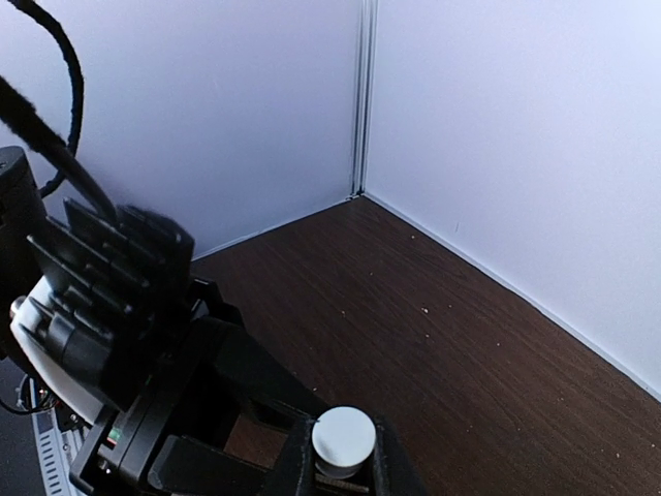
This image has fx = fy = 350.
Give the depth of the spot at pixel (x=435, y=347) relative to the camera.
~0.516 metres

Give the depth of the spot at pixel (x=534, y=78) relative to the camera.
~0.469 metres

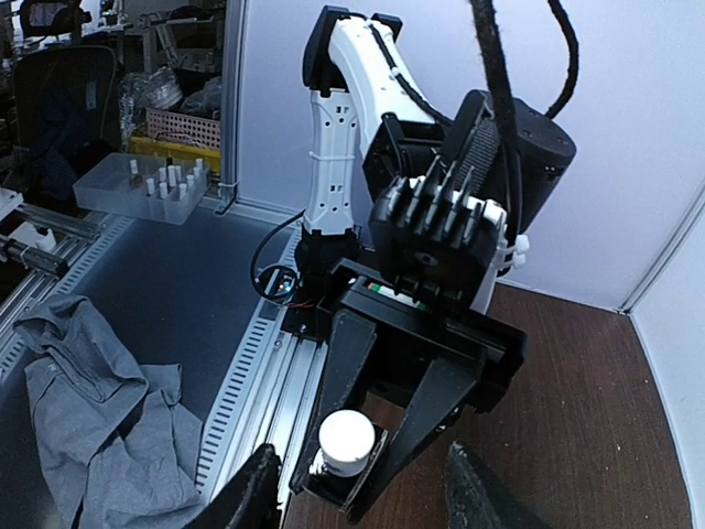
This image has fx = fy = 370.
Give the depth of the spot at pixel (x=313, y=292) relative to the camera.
~0.580 metres

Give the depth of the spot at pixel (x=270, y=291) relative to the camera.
~0.621 metres

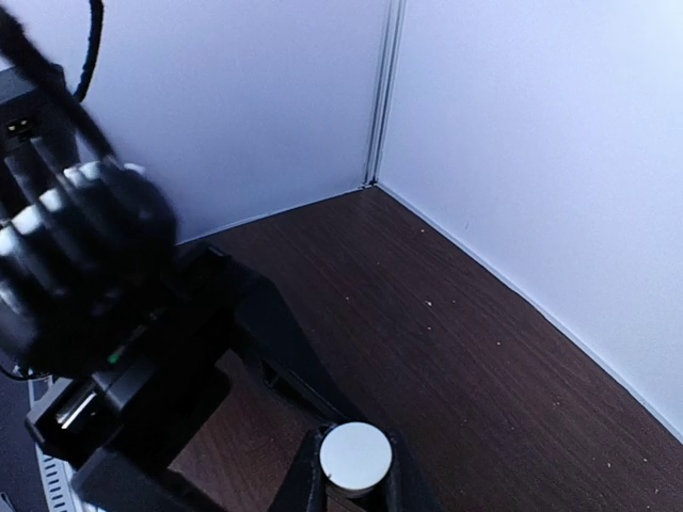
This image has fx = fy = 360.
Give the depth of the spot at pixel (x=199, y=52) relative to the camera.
~0.520 metres

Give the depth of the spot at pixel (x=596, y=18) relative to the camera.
~0.383 metres

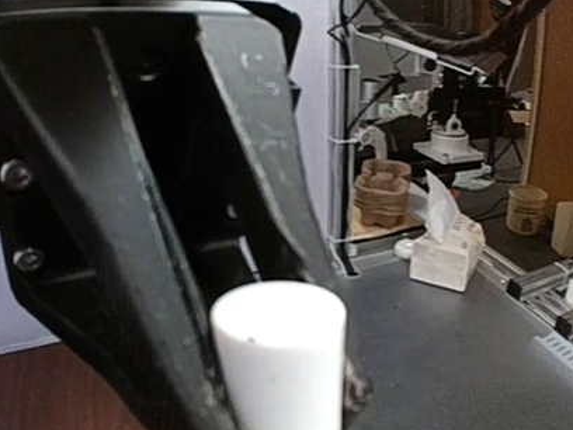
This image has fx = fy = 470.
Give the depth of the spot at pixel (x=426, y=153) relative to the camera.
~1.292 metres

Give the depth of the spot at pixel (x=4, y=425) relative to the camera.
~0.470 metres

